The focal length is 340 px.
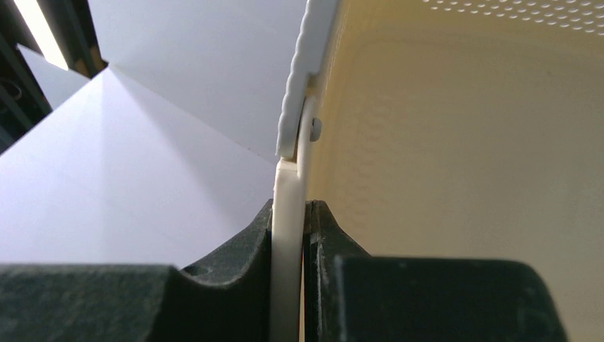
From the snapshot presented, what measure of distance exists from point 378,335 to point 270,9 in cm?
63.7

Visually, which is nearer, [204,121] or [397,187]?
[397,187]

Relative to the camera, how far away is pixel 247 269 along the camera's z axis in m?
0.072

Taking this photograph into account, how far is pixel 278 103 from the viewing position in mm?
759

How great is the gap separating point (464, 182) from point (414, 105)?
2.51 inches

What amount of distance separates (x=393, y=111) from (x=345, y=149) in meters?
0.044

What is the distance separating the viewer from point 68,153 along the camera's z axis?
814mm

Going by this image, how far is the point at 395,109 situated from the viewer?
239 mm

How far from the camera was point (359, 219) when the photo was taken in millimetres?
228

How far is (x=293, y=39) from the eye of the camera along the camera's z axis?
2.030ft

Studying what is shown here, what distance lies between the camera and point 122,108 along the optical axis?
0.896m

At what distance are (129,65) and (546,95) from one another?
939mm

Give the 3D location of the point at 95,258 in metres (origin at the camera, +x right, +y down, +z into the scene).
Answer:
(-0.438, 0.185, 0.736)

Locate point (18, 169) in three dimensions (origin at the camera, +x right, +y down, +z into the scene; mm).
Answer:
(-629, -3, 773)

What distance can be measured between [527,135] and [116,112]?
3.020ft

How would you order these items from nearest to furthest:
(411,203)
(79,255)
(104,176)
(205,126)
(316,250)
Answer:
1. (316,250)
2. (411,203)
3. (79,255)
4. (104,176)
5. (205,126)

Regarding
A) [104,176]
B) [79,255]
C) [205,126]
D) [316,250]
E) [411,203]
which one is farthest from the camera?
[205,126]

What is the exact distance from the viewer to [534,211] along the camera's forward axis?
0.747 ft

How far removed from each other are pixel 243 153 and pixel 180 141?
0.530 feet

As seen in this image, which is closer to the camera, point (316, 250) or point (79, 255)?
point (316, 250)

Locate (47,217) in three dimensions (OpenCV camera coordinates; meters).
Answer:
(-0.545, 0.101, 0.746)

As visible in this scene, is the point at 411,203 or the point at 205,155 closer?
the point at 411,203

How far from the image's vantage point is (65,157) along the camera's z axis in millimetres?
809
